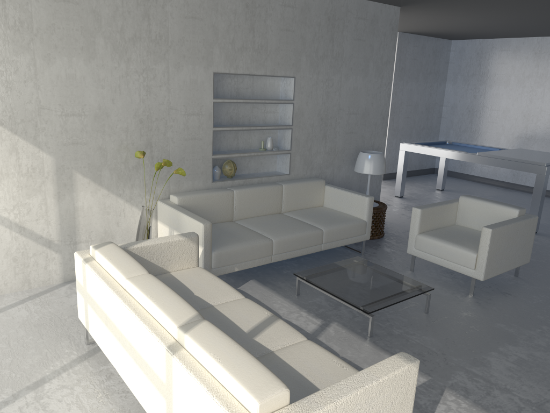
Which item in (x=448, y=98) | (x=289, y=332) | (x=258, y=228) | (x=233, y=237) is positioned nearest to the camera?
(x=289, y=332)

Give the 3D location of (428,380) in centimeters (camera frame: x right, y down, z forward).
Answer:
(89, 100, 275)

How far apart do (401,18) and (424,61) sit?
7.88 ft

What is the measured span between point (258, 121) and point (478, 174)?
5490 millimetres

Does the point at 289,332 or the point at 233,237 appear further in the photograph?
the point at 233,237

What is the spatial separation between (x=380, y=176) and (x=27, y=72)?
401 cm

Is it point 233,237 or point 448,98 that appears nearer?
point 233,237

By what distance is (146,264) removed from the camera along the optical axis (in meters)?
3.05

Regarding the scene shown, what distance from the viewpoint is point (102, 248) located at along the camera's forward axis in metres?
2.73

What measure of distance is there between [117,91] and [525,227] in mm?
3545

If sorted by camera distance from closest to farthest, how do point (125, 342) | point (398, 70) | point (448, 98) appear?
point (125, 342) < point (398, 70) < point (448, 98)

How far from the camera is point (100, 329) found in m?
2.58

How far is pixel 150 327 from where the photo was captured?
2.03m

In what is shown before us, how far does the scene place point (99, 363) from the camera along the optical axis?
276 centimetres

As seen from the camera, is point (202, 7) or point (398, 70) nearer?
point (202, 7)

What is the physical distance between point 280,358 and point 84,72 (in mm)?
2579

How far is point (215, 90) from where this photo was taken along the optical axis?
4.46 metres

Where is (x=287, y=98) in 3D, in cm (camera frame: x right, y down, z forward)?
(12, -110, 484)

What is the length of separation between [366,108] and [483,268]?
239 centimetres

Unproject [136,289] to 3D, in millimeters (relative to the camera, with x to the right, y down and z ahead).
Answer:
(-654, 390, 2254)

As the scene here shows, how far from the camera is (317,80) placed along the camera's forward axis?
4907 millimetres

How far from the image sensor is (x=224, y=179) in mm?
4580

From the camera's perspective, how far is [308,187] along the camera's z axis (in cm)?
484
